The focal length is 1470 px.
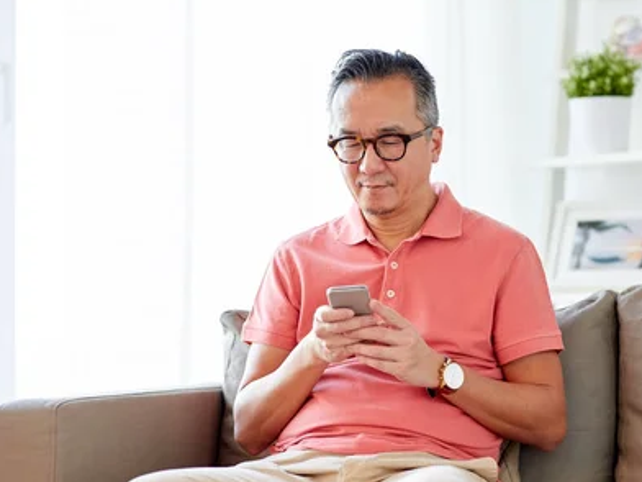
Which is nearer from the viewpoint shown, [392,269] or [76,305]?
[392,269]

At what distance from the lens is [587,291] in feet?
11.7

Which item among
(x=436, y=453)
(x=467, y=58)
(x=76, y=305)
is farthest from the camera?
(x=467, y=58)

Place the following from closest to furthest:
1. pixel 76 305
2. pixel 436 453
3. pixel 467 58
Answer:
pixel 436 453, pixel 76 305, pixel 467 58

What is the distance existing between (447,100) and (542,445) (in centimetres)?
153

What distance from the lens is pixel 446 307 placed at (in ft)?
7.86

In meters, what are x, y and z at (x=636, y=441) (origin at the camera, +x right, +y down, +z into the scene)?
(0.53, 0.34, 2.46)

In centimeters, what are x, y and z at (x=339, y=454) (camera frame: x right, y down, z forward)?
(3, 34, 232)

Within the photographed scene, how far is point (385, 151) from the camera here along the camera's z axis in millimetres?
2393

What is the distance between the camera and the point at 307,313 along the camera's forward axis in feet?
8.16

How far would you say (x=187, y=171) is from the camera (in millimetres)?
3334

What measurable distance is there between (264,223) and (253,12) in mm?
499

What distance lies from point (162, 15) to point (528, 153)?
1133 mm

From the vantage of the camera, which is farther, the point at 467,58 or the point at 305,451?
the point at 467,58

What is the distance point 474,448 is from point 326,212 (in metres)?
1.31

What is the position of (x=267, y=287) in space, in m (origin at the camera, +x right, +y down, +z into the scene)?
(-0.09, 0.08, 2.55)

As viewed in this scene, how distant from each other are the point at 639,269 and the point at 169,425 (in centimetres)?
145

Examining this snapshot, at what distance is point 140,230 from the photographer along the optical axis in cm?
329

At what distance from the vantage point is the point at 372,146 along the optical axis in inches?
93.9

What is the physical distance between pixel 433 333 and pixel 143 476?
520 millimetres

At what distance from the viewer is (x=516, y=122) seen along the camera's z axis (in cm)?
389

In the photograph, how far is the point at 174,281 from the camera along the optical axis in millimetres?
3314

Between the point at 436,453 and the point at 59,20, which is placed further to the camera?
the point at 59,20
